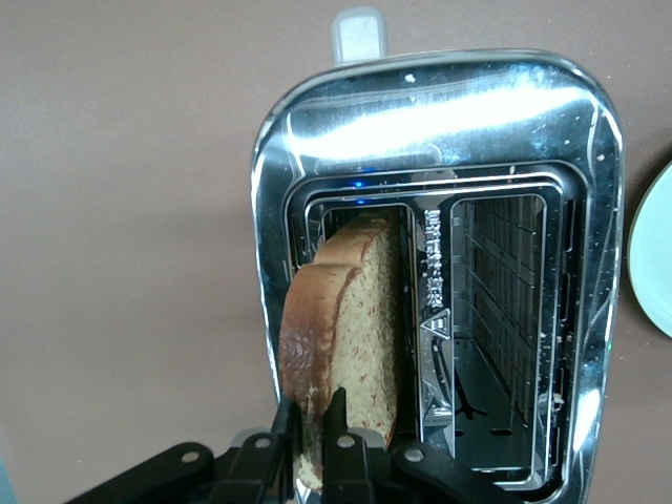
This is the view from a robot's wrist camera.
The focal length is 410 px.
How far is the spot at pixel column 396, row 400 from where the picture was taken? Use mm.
200
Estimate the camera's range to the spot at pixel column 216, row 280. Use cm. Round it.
37
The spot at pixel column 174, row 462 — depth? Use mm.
106
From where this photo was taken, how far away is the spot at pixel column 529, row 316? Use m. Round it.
0.18
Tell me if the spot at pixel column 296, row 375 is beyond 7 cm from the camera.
Yes
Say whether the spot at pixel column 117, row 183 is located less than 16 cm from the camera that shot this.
No
